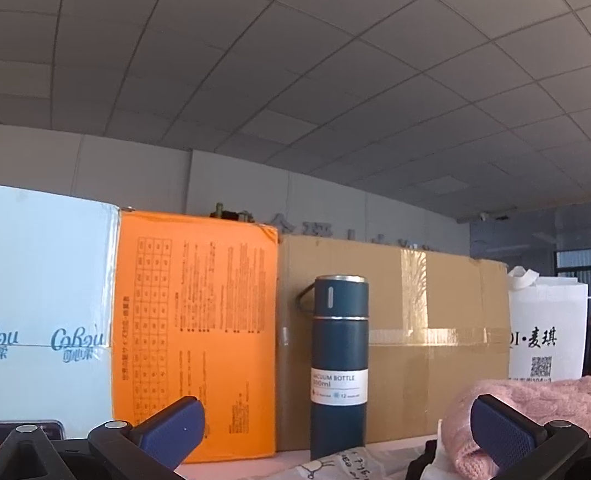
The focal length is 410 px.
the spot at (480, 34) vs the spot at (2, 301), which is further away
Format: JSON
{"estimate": "spot at (480, 34)"}
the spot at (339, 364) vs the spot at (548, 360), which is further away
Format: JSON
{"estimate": "spot at (548, 360)"}
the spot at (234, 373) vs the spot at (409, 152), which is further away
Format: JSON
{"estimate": "spot at (409, 152)"}
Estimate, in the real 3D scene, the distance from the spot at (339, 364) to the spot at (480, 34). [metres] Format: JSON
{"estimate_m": 2.489}
